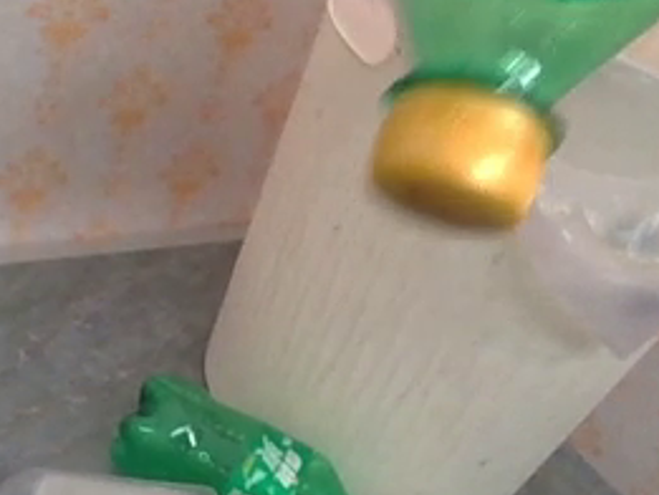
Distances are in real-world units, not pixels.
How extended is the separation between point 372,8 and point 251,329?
196mm

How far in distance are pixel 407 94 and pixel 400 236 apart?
302 millimetres

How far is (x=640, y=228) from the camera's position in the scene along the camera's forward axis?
1.521 ft

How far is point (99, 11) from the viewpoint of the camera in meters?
0.645

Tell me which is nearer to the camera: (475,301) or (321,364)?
(475,301)

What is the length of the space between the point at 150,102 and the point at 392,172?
553 mm

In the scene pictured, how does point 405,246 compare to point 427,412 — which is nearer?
point 405,246

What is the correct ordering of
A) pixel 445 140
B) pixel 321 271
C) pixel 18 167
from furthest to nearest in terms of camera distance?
pixel 18 167 > pixel 321 271 > pixel 445 140

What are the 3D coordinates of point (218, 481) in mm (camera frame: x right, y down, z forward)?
(-57, 122, 508)

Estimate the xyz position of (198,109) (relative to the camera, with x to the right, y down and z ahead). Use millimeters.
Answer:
(-99, -102, 754)

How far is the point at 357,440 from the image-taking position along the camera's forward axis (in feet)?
1.805

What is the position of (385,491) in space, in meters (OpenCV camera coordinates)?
(0.031, 0.138, 0.565)

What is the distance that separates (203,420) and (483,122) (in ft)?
1.194

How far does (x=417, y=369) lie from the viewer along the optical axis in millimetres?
519

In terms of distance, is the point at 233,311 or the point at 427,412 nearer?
the point at 427,412

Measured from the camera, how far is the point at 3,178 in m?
0.669

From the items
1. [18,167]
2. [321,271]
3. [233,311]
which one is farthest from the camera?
[18,167]

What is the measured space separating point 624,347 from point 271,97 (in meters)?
0.391

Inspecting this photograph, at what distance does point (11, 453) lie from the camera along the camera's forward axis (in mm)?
517

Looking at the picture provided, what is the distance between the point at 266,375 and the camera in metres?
0.574

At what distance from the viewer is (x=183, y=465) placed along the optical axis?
1.677ft

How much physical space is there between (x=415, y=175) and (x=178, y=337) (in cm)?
49.8

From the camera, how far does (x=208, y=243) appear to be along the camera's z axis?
785 millimetres
